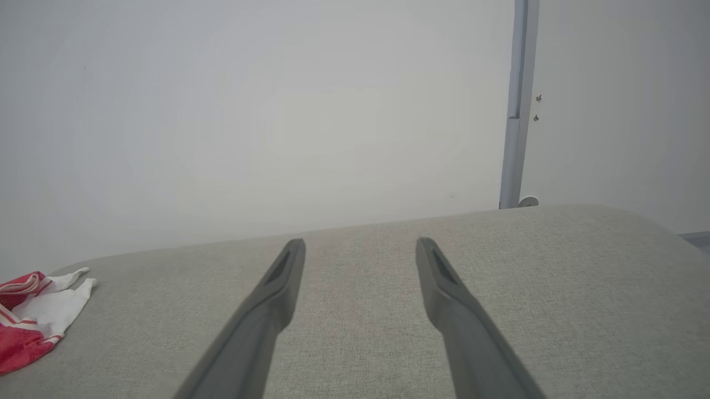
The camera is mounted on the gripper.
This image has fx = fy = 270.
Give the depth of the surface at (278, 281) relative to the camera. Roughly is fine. roughly 8 centimetres
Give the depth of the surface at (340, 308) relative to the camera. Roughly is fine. roughly 29 centimetres
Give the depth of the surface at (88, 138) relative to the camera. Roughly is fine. roughly 54 centimetres
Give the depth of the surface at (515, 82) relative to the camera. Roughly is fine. roughly 51 centimetres
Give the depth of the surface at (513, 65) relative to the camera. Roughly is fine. roughly 50 centimetres
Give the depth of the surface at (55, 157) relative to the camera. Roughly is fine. roughly 55 centimetres
